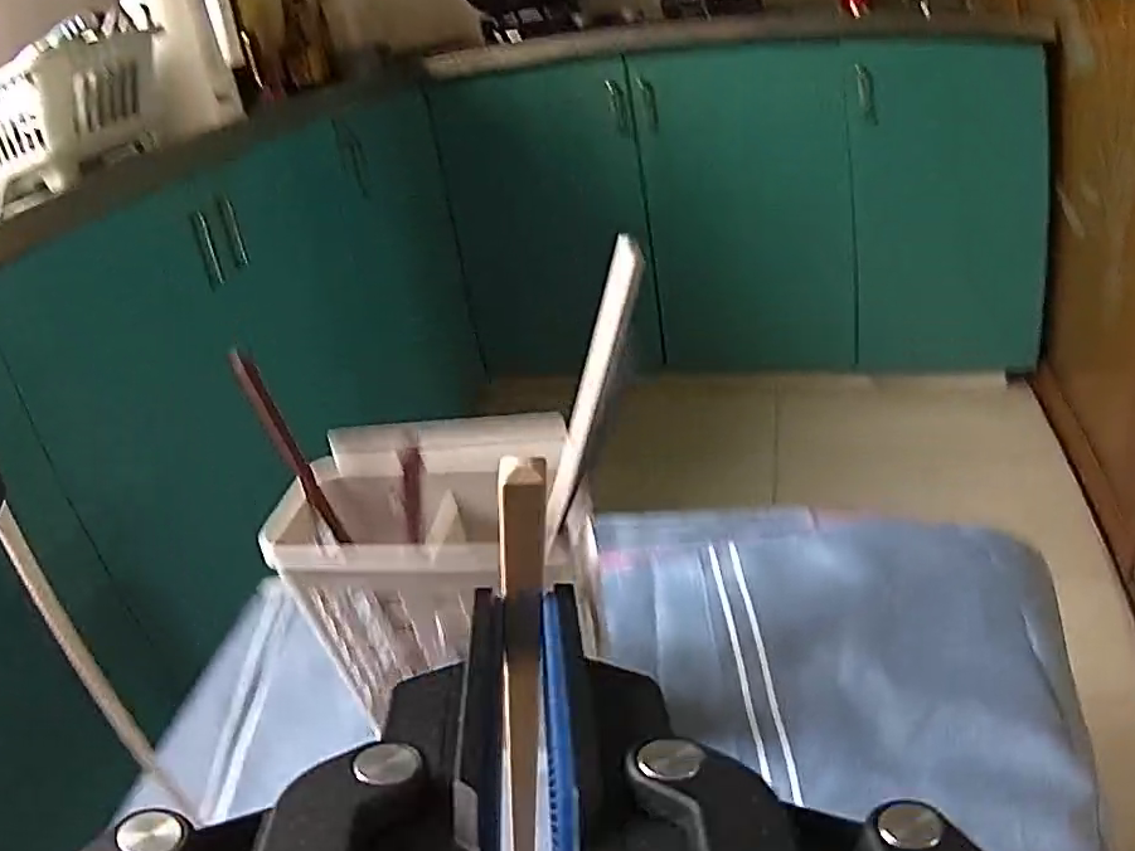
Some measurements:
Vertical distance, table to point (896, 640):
0 cm.
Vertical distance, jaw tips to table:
26 cm.
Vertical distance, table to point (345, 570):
15 cm.
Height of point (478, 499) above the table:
13 cm.
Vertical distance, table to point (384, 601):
13 cm.
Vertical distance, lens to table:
35 cm.
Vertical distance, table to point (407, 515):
13 cm.
